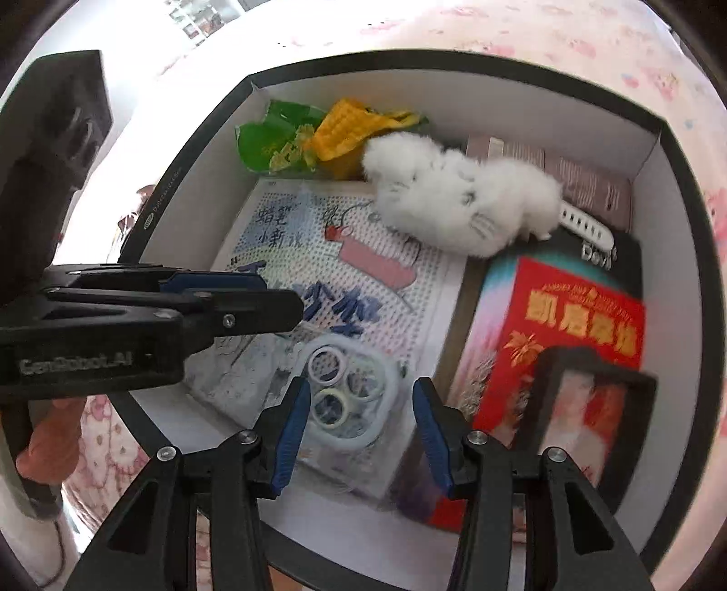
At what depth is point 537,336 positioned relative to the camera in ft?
0.418

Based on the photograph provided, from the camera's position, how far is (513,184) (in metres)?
0.120

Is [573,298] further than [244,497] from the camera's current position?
Yes

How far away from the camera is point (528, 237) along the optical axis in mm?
140

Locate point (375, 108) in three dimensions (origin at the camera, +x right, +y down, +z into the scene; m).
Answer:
(0.010, -0.151, 0.173)

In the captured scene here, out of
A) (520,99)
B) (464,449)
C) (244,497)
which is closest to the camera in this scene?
(244,497)

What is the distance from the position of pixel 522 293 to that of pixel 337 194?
14.0 cm

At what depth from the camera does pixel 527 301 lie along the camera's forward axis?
0.133m

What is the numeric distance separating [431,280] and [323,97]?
16.8cm

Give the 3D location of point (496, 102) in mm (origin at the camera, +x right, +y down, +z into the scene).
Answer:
(88, -136, 131)

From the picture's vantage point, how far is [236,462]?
0.066 meters

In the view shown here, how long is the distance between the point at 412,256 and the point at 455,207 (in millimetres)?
42

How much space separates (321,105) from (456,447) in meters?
0.243

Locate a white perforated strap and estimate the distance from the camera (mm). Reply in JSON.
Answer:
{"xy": [586, 225], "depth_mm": 130}

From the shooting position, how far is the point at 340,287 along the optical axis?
172 millimetres

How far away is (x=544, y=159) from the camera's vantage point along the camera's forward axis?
14.6cm

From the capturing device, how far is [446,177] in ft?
0.429

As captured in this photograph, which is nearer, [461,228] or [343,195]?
[461,228]
